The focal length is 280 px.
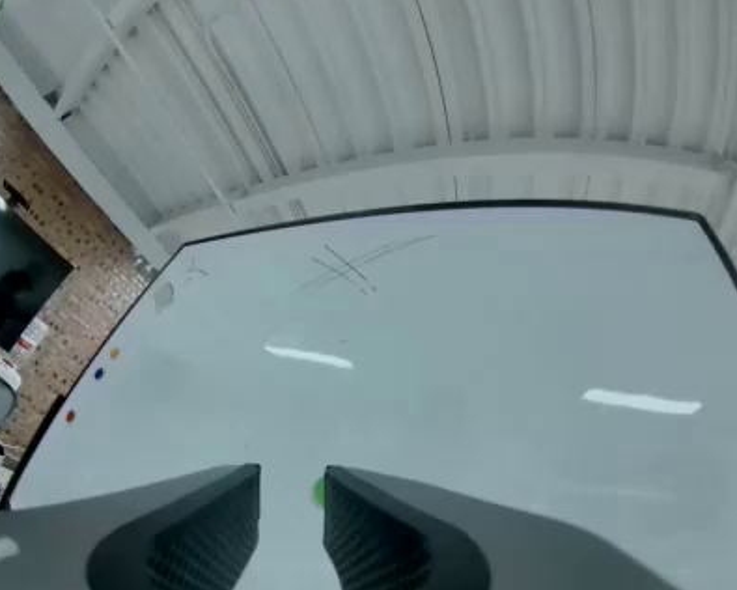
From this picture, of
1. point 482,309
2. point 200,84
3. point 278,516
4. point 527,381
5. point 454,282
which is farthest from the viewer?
point 200,84

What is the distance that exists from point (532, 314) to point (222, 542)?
0.34m

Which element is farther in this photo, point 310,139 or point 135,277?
point 135,277

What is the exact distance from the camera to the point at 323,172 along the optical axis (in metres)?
1.75

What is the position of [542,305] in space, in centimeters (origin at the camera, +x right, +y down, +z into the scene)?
(19.8, 0.8, 31.4)

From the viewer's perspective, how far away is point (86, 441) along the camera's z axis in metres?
0.30

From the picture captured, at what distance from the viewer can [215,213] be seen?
2.04 metres

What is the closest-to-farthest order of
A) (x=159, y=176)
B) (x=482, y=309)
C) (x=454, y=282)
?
1. (x=482, y=309)
2. (x=454, y=282)
3. (x=159, y=176)

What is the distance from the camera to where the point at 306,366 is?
12.97 inches

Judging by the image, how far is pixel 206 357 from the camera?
382 millimetres

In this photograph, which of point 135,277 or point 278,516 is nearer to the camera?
point 278,516

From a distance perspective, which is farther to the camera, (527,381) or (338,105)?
(338,105)

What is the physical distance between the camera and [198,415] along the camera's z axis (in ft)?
1.01

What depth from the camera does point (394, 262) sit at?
1.395 feet

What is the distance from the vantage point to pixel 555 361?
10.47 inches

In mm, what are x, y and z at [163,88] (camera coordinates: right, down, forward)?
(-1294, -1491, 1390)

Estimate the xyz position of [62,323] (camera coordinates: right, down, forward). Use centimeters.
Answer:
(-250.8, 18.3, 146.6)

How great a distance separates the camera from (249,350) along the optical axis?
0.37 m

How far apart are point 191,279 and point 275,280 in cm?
27.0

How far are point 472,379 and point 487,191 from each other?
70.20 inches

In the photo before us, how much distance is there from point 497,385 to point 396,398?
0.10m

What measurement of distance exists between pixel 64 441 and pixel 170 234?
251.1 centimetres

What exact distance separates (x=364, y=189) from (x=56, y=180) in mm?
2496
